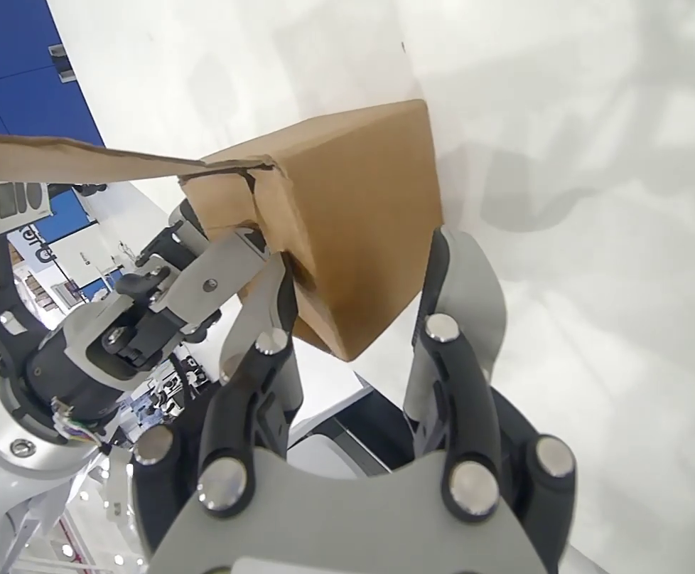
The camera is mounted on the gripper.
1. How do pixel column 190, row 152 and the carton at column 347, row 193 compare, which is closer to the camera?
the carton at column 347, row 193
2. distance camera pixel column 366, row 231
121 millimeters
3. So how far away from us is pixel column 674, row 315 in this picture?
123 millimeters
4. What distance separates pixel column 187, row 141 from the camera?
287 millimeters
